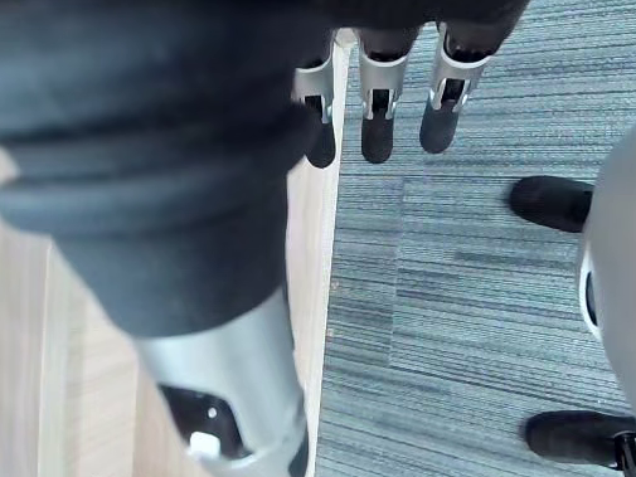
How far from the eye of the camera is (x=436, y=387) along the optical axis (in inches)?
23.28

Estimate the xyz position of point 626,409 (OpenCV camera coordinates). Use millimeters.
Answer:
(413, 230, 489)

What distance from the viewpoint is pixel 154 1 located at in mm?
39

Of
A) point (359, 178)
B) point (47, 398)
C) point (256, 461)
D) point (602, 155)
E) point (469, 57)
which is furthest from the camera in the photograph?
point (359, 178)

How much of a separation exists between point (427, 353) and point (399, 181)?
0.28m

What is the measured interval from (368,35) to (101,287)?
0.312ft

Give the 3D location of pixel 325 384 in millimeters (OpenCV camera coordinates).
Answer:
(14, 259, 669)

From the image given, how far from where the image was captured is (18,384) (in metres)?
0.27

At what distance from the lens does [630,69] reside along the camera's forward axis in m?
0.48

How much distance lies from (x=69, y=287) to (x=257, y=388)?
0.27 metres

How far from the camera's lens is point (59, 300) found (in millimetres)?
264

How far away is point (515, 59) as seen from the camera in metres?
0.55

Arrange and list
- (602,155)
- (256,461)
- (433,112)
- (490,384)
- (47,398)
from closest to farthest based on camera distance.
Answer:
(256,461) → (433,112) → (47,398) → (602,155) → (490,384)

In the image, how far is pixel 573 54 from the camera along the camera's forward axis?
513 mm

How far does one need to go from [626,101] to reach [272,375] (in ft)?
2.06

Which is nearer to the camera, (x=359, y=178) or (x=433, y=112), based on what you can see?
(x=433, y=112)

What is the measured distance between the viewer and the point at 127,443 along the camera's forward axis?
0.74m

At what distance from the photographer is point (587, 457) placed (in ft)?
1.63

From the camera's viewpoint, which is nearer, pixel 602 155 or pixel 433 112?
pixel 433 112

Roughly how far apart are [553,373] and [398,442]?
26.3 cm

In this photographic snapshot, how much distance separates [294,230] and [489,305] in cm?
31.6

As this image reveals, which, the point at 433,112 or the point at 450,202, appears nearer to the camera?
the point at 433,112

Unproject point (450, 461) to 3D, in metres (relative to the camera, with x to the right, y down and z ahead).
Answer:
(0.206, 0.347, 0.580)
